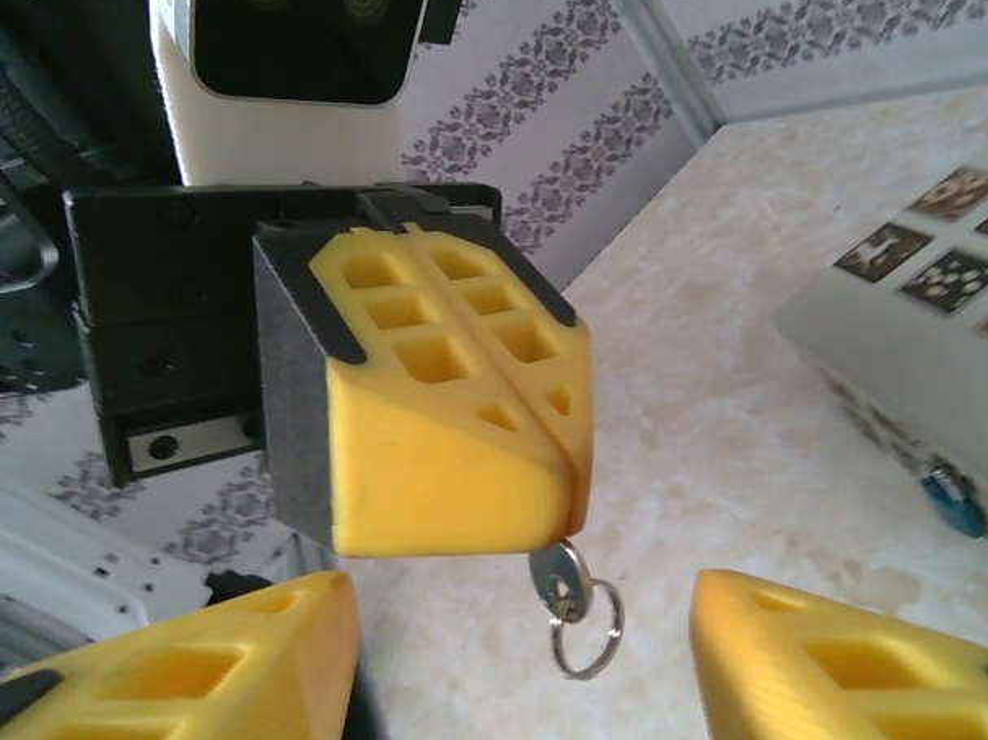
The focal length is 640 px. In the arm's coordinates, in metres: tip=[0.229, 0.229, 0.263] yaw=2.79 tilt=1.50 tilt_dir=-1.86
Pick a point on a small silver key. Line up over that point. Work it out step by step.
Small silver key: pixel (559, 576)
Spot straight below the gripper: (557, 631)
Error right in the picture ≈ 0.003 m
Error up in the picture ≈ 0.007 m
Picture right, in the arm's axes = (cos(yaw), sin(yaw)) = (cos(2.79), sin(2.79)) = (-0.939, 0.344)
Picture up, in the arm's axes = (-sin(yaw), cos(yaw)) = (-0.344, -0.939)
Move = error right · picture right + error up · picture up = 0.003 · (-0.939, 0.344) + 0.007 · (-0.344, -0.939) = (-0.005, -0.006) m
New position = tip + move = (0.229, 0.229) + (-0.005, -0.006) = (0.224, 0.223) m
Distance to move = √((-0.005)² + (-0.006)²) = 0.008 m
Already lined up (within 0.02 m)? 0.008 < 0.02, so yes
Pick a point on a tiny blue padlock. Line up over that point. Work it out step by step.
Tiny blue padlock: pixel (949, 501)
Spot straight below the gripper: (557, 631)
Error right in the picture ≈ 0.079 m
Error up in the picture ≈ 0.149 m
Picture right, in the arm's axes = (cos(yaw), sin(yaw)) = (cos(2.79), sin(2.79)) = (-0.939, 0.344)
Picture up, in the arm's axes = (-sin(yaw), cos(yaw)) = (-0.344, -0.939)
Move = error right · picture right + error up · picture up = 0.079 · (-0.939, 0.344) + 0.149 · (-0.344, -0.939) = (-0.125, -0.113) m
New position = tip + move = (0.229, 0.229) + (-0.125, -0.113) = (0.104, 0.116) m
Distance to move = √((-0.125)² + (-0.113)²) = 0.169 m
Already lined up (within 0.02 m)? 0.169 ≥ 0.02, so no
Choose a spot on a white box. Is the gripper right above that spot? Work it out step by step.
White box: pixel (863, 314)
Spot straight below the gripper: (557, 631)
Error right in the picture ≈ 0.098 m
Error up in the picture ≈ 0.230 m
Picture right, in the arm's axes = (cos(yaw), sin(yaw)) = (cos(2.79), sin(2.79)) = (-0.939, 0.344)
Picture up, in the arm's axes = (-sin(yaw), cos(yaw)) = (-0.344, -0.939)
Move = error right · picture right + error up · picture up = 0.098 · (-0.939, 0.344) + 0.230 · (-0.344, -0.939) = (-0.171, -0.182) m
New position = tip + move = (0.229, 0.229) + (-0.171, -0.182) = (0.058, 0.047) m
Distance to move = √((-0.171)² + (-0.182)²) = 0.250 m
Lined up (within 0.02 m)? 0.250 ≥ 0.02, so no
